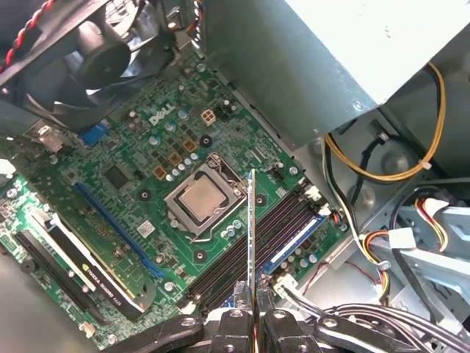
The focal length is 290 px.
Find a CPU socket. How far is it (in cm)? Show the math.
Position in the image: (211, 193)
Edge pixels: (180, 222), (233, 171)
Size in the image = sqrt((233 - 180)**2 + (222 - 171)**2) = 74 px
Actual size ~ 6.7 cm
Distance = focal length * actual size / size in the image = 290 * 6.7 / 74 = 26.3 cm
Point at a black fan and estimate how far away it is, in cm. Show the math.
Position in the image: (98, 64)
Edge pixels: (38, 114), (164, 13)
Size in the image = sqrt((164 - 38)**2 + (114 - 13)**2) = 161 px
Actual size ~ 9.4 cm
Distance = focal length * actual size / size in the image = 290 * 9.4 / 161 = 16.9 cm
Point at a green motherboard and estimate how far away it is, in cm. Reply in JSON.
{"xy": [147, 187], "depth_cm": 26.8}
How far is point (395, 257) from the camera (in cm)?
22.1
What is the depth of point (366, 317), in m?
0.224
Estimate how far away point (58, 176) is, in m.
0.235
